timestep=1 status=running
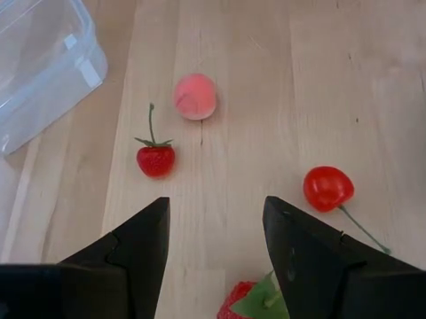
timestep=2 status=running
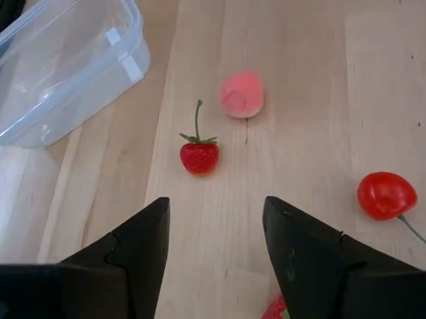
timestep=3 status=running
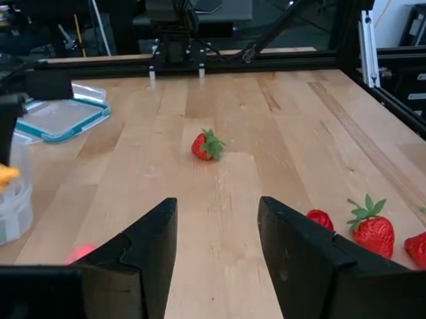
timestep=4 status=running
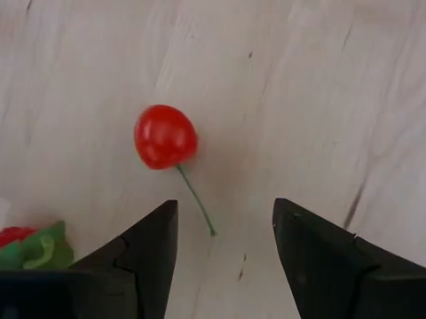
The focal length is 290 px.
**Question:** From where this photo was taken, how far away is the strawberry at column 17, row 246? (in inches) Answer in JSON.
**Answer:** {"value_in": 3.8}

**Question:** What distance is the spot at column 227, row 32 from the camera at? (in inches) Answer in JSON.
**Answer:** {"value_in": 4.9}

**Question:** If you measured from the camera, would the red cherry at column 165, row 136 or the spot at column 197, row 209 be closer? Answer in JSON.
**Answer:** {"value": "red cherry at column 165, row 136"}

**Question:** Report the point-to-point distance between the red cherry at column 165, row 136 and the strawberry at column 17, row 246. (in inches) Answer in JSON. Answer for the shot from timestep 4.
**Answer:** {"value_in": 2.6}

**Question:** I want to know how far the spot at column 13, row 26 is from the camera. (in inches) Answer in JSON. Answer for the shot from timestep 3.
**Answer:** {"value_in": 60.8}

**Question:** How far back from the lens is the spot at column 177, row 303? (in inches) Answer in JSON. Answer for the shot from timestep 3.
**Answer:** {"value_in": 8.5}

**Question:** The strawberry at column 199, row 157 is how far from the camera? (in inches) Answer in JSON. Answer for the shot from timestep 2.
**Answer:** {"value_in": 7.7}

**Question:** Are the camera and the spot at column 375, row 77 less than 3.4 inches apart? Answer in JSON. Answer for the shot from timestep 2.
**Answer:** {"value": false}

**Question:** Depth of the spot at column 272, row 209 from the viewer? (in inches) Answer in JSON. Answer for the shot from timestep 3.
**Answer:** {"value_in": 3.7}

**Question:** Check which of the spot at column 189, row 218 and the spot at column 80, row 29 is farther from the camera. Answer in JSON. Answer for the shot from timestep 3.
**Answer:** {"value": "spot at column 80, row 29"}

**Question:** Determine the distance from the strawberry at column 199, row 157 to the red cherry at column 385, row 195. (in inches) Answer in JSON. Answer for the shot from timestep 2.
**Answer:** {"value_in": 4.3}

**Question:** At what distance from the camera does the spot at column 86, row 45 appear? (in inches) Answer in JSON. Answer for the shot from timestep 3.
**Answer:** {"value_in": 93.0}

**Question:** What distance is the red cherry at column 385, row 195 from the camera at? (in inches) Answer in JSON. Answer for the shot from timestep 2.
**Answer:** {"value_in": 6.0}

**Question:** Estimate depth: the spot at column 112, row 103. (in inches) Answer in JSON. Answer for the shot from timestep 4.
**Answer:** {"value_in": 4.8}

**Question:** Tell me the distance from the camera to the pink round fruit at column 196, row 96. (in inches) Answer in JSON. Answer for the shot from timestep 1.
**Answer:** {"value_in": 7.8}

